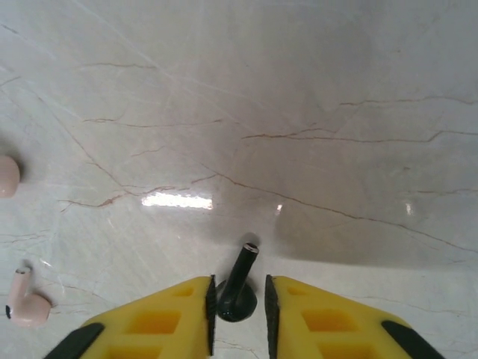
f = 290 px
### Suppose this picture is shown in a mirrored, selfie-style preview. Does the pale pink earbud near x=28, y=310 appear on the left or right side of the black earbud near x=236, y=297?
Right

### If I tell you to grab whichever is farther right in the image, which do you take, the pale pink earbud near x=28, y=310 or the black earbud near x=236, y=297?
The black earbud

